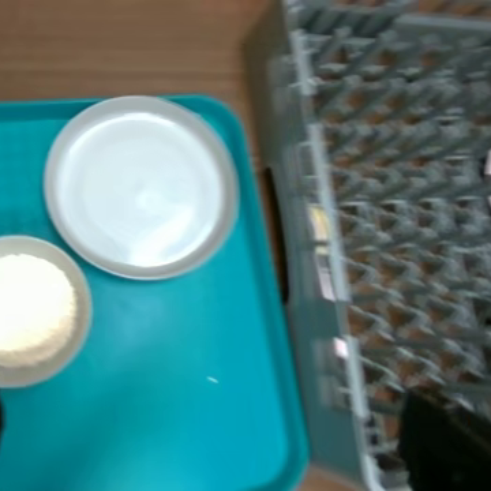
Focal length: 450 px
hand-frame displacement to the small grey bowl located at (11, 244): left: 16.2 cm / down: 9.2 cm / forward: 26.7 cm
